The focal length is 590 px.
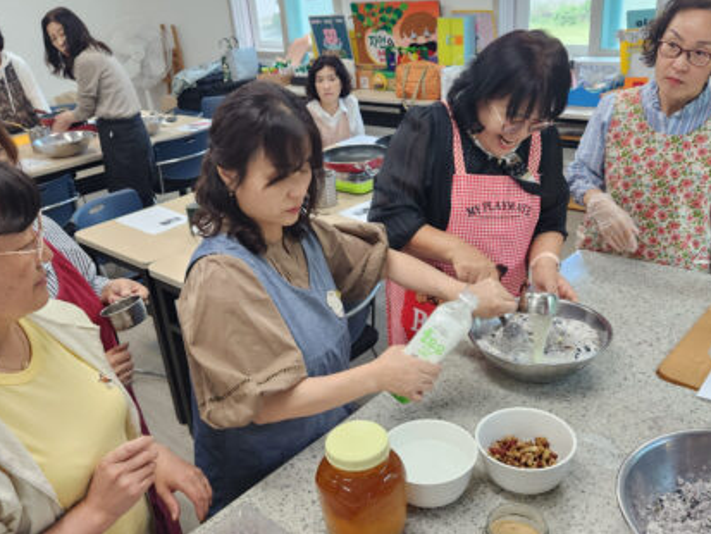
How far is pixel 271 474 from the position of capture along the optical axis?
110cm

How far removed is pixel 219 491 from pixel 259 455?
0.57ft

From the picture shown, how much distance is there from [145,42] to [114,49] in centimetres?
40

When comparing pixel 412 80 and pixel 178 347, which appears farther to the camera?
pixel 412 80

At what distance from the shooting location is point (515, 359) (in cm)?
129

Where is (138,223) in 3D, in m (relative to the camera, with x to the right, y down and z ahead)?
(-1.05, -0.21, 2.88)

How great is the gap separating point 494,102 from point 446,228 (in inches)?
15.3

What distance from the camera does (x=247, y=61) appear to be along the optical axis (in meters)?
6.96

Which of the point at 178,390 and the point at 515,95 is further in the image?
the point at 178,390

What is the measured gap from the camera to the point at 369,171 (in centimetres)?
314

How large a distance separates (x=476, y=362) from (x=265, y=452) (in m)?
0.52

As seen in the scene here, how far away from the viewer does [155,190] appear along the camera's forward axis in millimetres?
4255

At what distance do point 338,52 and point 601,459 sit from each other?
578 centimetres

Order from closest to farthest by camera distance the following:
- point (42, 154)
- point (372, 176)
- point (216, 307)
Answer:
point (216, 307) < point (372, 176) < point (42, 154)

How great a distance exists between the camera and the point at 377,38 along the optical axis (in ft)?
19.7

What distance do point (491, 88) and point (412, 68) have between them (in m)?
3.95

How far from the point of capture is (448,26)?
200 inches

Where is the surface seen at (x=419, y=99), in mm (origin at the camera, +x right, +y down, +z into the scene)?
(566, -1483, 5208)

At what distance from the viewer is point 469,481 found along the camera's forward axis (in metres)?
1.02

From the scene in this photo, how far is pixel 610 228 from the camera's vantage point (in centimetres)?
176

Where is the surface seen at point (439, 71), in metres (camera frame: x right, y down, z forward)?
(0.73, -1.69, 5.09)

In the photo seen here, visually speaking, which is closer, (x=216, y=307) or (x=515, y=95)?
(x=216, y=307)

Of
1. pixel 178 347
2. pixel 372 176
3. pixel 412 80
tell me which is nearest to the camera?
pixel 178 347
